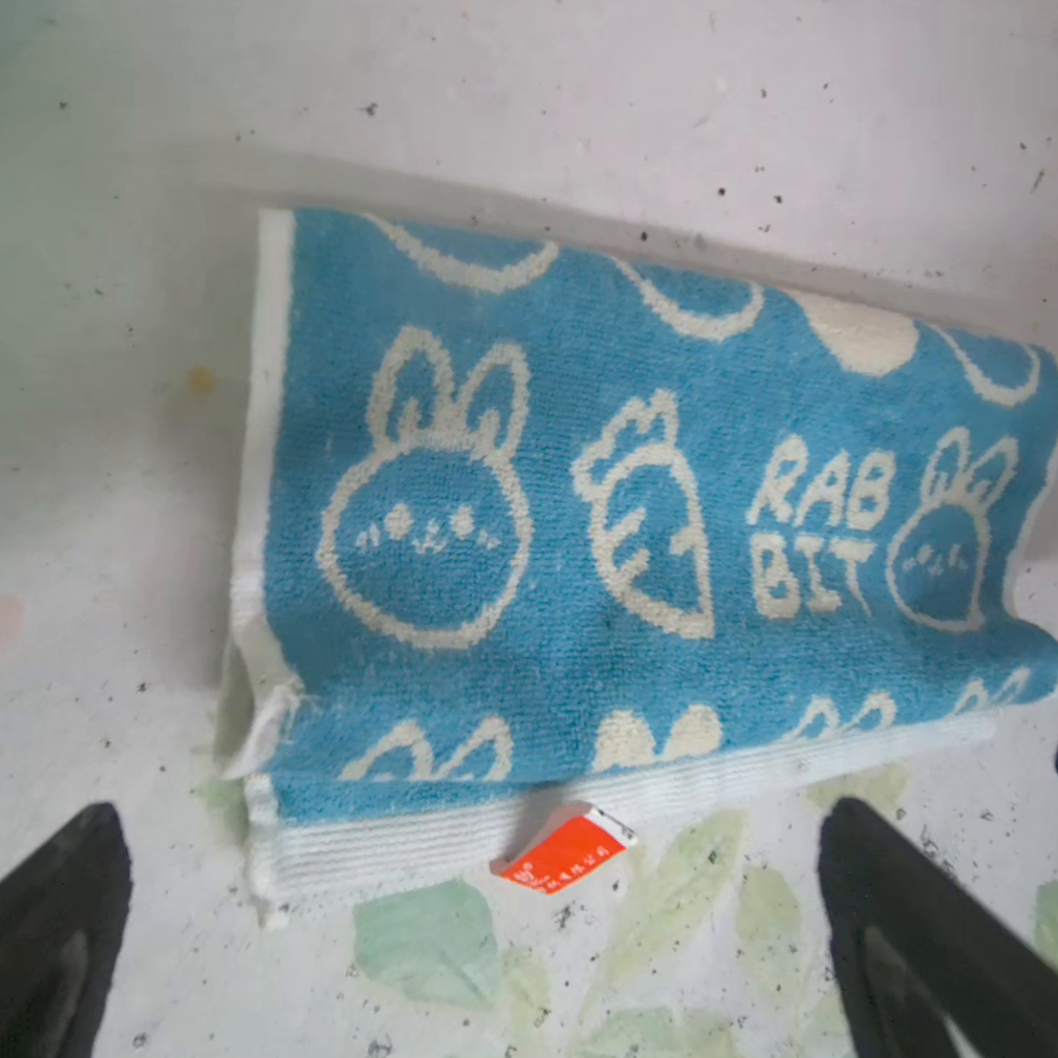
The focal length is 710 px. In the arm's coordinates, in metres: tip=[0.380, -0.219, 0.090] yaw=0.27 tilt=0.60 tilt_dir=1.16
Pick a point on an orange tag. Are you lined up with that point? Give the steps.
Orange tag: pixel (569, 851)
Going straight down, the gripper lands at: (379, 726)
Gap right in the picture ~ 0.049 m
Gap up in the picture ~ -0.041 m
Picture right, in the arm's axes = (cos(yaw), sin(yaw)) = (cos(0.27), sin(0.27)) = (0.964, 0.267)
Picture up, in the arm's axes = (-sin(yaw), cos(yaw)) = (-0.267, 0.964)
Move = gap right * picture right + gap up * picture up = 0.049 * (0.964, 0.267) + (-0.041) * (-0.267, 0.964) = (0.058, -0.026) m
New position = tip + move = (0.380, -0.219) + (0.058, -0.026) = (0.438, -0.245) m
Length of the move = sqrt(0.058**2 + (-0.026)**2) = 0.064 m
Lined up (within 0.02 m)? 0.064 >= 0.02, so no
